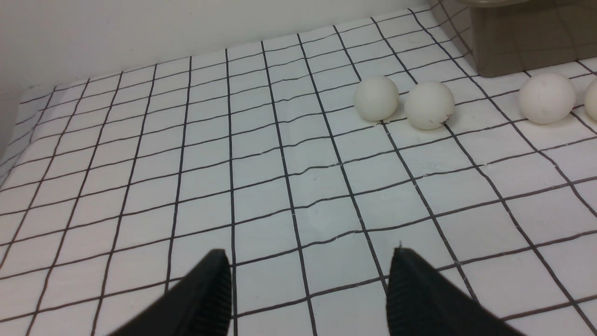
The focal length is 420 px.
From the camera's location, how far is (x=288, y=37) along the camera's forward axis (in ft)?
1.83

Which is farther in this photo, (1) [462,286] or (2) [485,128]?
(2) [485,128]

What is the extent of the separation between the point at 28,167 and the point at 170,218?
0.21m

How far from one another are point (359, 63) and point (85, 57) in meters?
0.36

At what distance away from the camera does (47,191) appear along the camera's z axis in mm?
404

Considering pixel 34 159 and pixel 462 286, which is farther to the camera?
pixel 34 159

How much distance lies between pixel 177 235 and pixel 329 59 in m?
0.28

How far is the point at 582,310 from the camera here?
232 mm

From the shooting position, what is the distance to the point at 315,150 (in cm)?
37.6

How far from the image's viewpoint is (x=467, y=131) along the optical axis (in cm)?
35.8

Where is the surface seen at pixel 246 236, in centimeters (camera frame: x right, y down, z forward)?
(-4.1, 4.7, 31.7)

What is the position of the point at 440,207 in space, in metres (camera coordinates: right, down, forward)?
(0.100, 0.025, 0.302)

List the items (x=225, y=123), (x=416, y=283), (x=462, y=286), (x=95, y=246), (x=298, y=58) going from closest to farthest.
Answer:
(x=416, y=283) → (x=462, y=286) → (x=95, y=246) → (x=225, y=123) → (x=298, y=58)

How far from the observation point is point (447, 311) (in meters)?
0.08

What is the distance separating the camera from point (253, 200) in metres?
0.34

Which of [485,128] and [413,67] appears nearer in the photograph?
[485,128]

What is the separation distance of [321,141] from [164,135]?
0.17m

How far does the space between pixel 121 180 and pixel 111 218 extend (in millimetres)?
48

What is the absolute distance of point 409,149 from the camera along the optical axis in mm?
355

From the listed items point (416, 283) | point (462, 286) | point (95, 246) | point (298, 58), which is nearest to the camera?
point (416, 283)

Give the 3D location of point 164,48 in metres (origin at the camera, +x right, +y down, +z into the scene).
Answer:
(-0.180, -0.166, 0.560)

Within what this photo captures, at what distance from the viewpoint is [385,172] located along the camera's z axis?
340 mm

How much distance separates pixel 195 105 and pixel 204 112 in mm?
21
